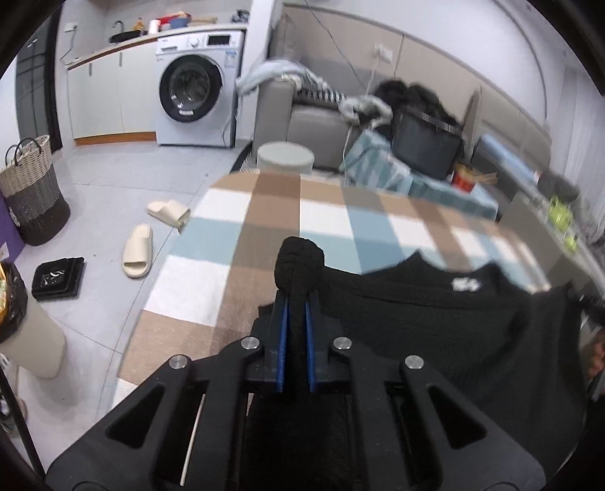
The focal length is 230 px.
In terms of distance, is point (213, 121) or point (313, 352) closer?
point (313, 352)

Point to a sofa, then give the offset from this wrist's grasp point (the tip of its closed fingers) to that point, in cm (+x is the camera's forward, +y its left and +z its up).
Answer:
[314, 125], offset (110.2, -10.4, 69.0)

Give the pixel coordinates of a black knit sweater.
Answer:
(435, 329)

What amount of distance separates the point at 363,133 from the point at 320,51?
3.583ft

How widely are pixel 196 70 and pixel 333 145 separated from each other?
3.375 feet

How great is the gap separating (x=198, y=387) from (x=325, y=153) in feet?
4.632

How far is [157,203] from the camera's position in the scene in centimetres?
99.0

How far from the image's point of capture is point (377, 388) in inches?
2.13

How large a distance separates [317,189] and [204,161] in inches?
51.56

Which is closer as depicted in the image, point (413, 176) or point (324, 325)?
point (324, 325)

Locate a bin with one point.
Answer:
(23, 321)

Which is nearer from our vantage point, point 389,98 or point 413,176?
point 413,176

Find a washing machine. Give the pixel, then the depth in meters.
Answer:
(193, 98), 1.281 meters

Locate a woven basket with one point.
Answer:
(32, 189)

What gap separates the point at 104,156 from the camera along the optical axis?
133.7 centimetres

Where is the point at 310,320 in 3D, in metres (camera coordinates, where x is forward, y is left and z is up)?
(0.094, -0.006, -0.034)

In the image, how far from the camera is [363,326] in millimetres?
185

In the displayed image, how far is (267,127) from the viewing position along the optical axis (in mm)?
1253

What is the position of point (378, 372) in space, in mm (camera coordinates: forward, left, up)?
(60, -25, -42)

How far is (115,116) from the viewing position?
51.94 inches

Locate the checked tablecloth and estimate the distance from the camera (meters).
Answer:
(333, 219), 0.315 meters

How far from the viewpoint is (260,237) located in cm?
26.9

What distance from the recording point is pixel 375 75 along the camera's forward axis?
5.388 feet
